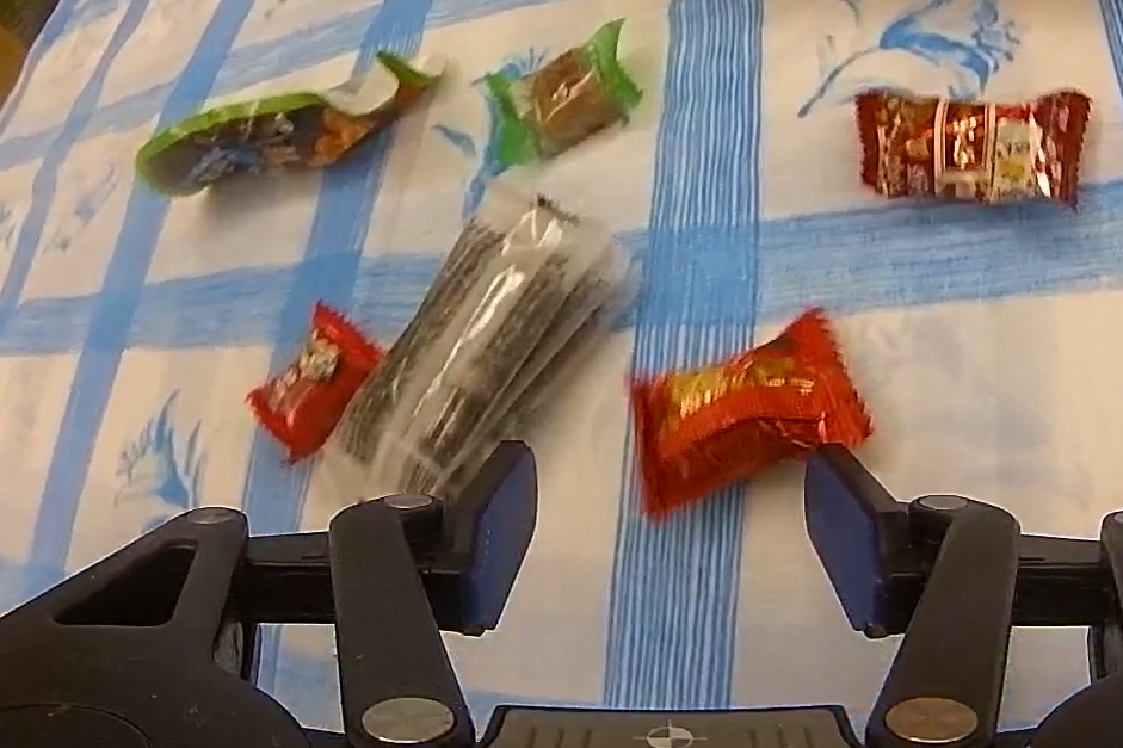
**Between the dark red candy at pixel (970, 146) and the small red candy at pixel (312, 391), which has the smaller pixel column number, counting from the image's left edge: the dark red candy at pixel (970, 146) or the small red candy at pixel (312, 391)?
[a] the small red candy [b] the dark red candy**
a

**After a horizontal mirror of the image, is the dark red candy at pixel (970, 146) found to the right or left of the small red candy at pixel (312, 391)?
[a] left [b] right**
a

**Assuming the long green packet at pixel (276, 138) and the dark red candy at pixel (970, 146) were identical in real size, which would cover fewer pixels, the dark red candy at pixel (970, 146) or the long green packet at pixel (276, 138)?
[a] the long green packet [b] the dark red candy**
a

**If the small green candy at pixel (563, 104) and the long green packet at pixel (276, 138) traded places, would the long green packet at pixel (276, 138) end up to the left or right of the small green candy at pixel (563, 104)?
[a] right [b] left**
a

